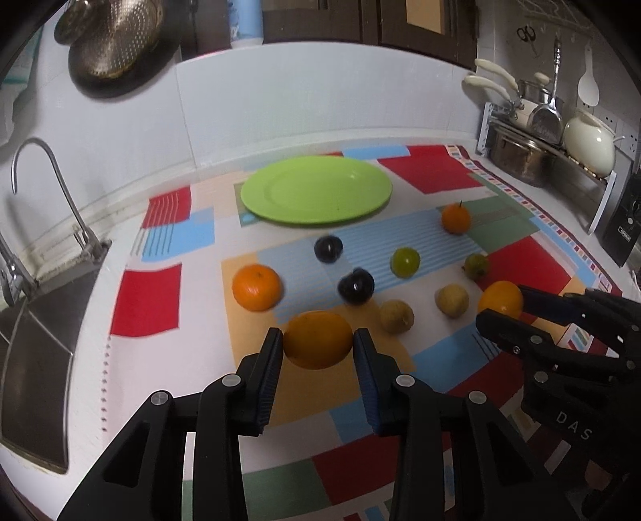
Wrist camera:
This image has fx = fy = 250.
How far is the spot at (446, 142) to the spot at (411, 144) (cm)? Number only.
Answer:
11.7
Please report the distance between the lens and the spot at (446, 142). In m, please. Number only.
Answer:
0.496
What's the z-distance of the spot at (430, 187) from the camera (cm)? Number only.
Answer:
36.8
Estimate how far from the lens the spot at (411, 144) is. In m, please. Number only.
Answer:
0.475
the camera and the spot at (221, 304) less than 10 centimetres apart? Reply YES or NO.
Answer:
NO
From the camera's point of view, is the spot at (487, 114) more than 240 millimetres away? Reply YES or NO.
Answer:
YES
